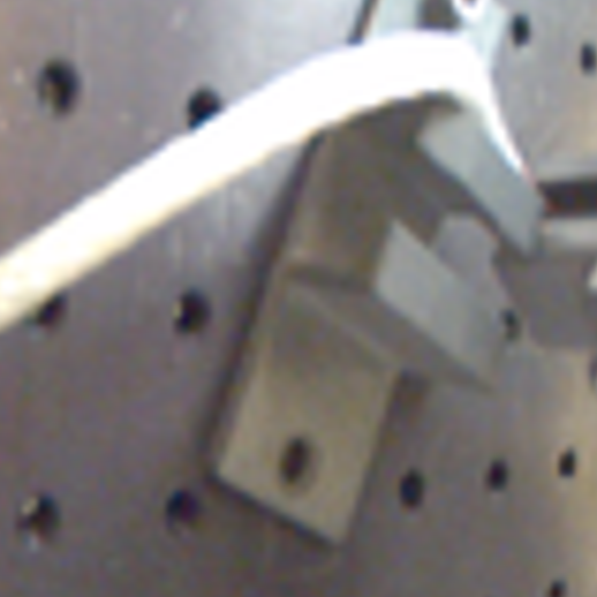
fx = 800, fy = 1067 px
more remote of point 260,290 and point 49,18	point 260,290
d(the fixture at 366,328, point 517,351) (millimeters)	53
the fixture at 366,328 camera range (millimeters)	131
distance point 192,49 to point 260,290 (millimeters)	32
